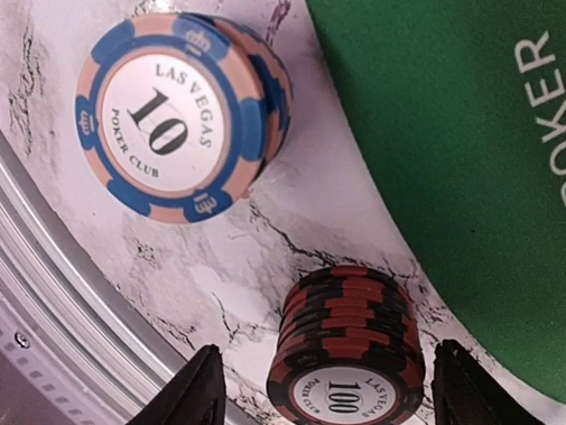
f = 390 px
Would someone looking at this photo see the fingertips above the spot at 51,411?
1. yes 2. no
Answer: 1.
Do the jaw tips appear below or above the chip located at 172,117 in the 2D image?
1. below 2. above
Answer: 1.
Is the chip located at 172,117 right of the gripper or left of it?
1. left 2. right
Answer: 1.
